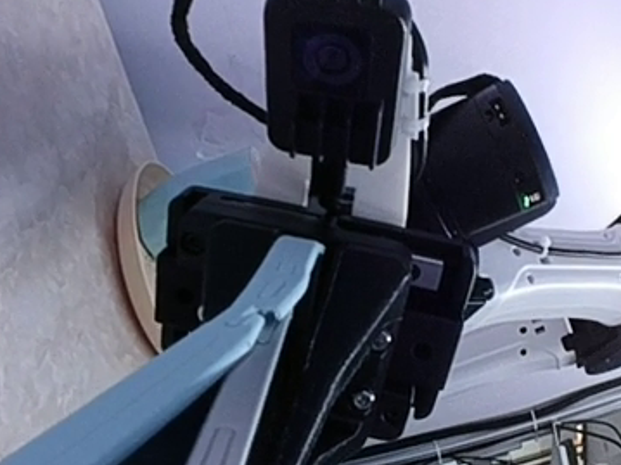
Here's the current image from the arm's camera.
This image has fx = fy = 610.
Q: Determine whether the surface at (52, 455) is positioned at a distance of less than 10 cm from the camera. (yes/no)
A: Yes.
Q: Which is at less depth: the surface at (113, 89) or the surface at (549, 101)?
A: The surface at (113, 89).
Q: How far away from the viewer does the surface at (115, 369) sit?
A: Approx. 39.9 cm.
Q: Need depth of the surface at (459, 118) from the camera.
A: Approx. 26.5 cm.
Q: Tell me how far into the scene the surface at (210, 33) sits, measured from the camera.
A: Approx. 67.0 cm.
